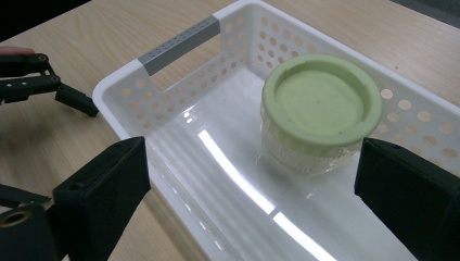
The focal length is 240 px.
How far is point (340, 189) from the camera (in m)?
0.201
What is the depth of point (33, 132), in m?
0.253
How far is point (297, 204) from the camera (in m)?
0.197
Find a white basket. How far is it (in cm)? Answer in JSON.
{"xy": [259, 213], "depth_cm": 19.6}
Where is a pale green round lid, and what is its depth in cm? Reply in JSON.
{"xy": [321, 100], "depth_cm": 16.9}
